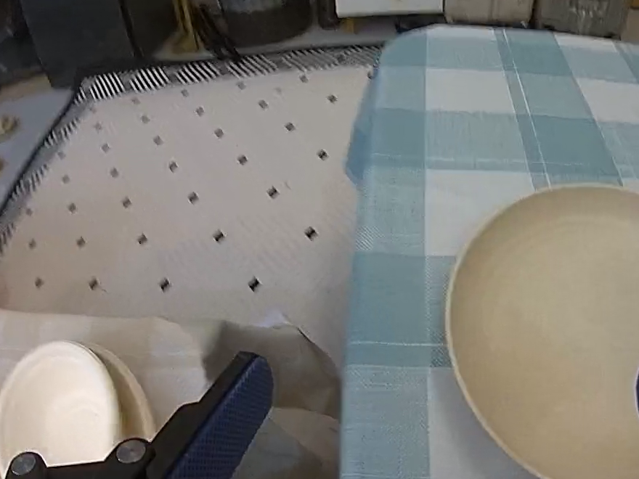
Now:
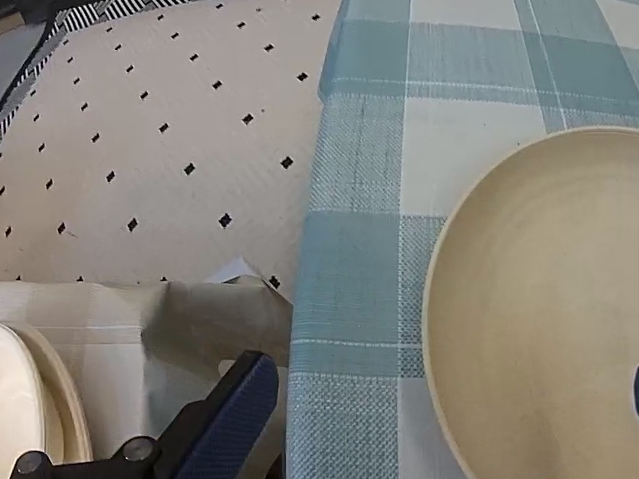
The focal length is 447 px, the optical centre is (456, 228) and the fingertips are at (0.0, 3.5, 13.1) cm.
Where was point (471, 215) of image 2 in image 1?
[477, 250]
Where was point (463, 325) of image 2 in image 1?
[474, 326]
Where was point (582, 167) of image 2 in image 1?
[562, 215]
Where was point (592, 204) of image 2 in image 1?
[572, 243]
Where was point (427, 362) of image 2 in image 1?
[452, 355]
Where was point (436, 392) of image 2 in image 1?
[461, 375]
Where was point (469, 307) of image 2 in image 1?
[478, 315]
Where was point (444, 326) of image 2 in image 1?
[462, 331]
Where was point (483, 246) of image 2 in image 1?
[486, 273]
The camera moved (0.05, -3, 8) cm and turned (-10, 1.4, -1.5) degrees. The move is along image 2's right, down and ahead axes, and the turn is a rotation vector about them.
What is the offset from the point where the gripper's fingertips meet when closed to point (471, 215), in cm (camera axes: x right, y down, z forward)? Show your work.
Same point in image 1: (477, 250)
Lens distortion: small
Corrected for the turn = (477, 250) rotated by (10, -1.4, 1.5) degrees = (467, 172)
Disparity in y = 172 - 215 = -43 px
Pixels from centre = 172 - 228 = -56 px
Depth = (focal length × move down - pixels from centre × move ahead) / disparity = (447 × (-3) - (-56) × 8) / (-43) = (-1341 - (-448)) / (-43) = -893 / (-43) = 20.8 cm
Right of the camera = (x - centre x) × depth / focal length = (471 - 456) × 20.8 / 447 = 0.7 cm
Down from the camera = (y - centre y) × depth / focal length = (215 - 228) × 20.8 / 447 = -0.6 cm
From the fingertips = (right, down, depth) - fingertips = (0.7, -0.6, 20.8) - (0.0, 3.5, 13.1) = (0.7, -4.1, 7.7) cm
Between the fingers? no
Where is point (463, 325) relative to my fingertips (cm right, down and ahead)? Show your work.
Same point in image 1: (474, 326)
Lens distortion: small
Corrected for the turn = (474, 326) rotated by (10, -1.4, 1.5) degrees = (461, 247)
Disparity in y = 247 - 325 = -78 px
Pixels from centre = 247 - 228 = 19 px
Depth = (focal length × move down - pixels from centre × move ahead) / disparity = (447 × (-3) - 19 × 8) / (-78) = (-1341 - 152) / (-78) = -1493 / (-78) = 19.1 cm
Right of the camera = (x - centre x) × depth / focal length = (463 - 456) × 19.1 / 447 = 0.3 cm
Down from the camera = (y - centre y) × depth / focal length = (325 - 228) × 19.1 / 447 = 4.1 cm
From the fingertips = (right, down, depth) - fingertips = (0.3, 4.1, 19.1) - (0.0, 3.5, 13.1) = (0.3, 0.6, 6.0) cm
Between the fingers? no
